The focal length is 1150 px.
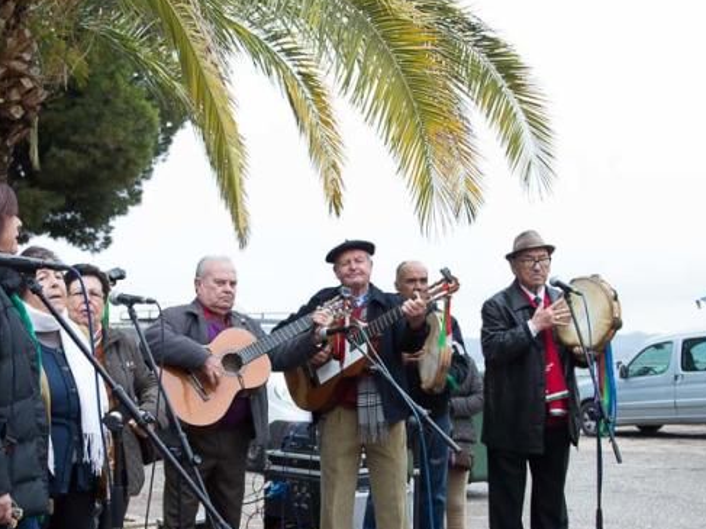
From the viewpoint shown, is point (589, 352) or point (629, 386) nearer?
point (589, 352)

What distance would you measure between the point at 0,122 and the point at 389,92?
255 cm

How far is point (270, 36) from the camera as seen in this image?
8.59 m

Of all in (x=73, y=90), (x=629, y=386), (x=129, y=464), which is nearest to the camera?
(x=129, y=464)

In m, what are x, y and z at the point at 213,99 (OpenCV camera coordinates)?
(-0.80, -0.95, 6.63)

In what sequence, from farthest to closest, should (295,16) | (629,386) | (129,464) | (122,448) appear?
(629,386), (295,16), (129,464), (122,448)

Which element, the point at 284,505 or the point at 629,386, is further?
the point at 629,386

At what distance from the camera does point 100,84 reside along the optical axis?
17054mm

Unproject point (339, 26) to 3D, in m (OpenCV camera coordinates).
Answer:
(-0.10, -1.57, 7.75)

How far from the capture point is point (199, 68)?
6.55 metres

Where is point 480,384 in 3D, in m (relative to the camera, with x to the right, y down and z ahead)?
(1.05, 1.00, 9.68)

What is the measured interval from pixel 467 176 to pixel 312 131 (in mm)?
1130

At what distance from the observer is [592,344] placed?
6.63 m

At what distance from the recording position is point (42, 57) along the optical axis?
360 inches

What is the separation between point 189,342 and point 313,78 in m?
3.17

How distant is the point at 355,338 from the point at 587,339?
145 cm

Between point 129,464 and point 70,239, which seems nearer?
point 129,464

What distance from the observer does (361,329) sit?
236 inches

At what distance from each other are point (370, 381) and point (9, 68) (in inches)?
119

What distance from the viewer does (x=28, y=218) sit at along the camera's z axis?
1777cm

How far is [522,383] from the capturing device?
675cm

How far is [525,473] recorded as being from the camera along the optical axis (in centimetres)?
703

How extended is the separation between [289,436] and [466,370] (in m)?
1.55
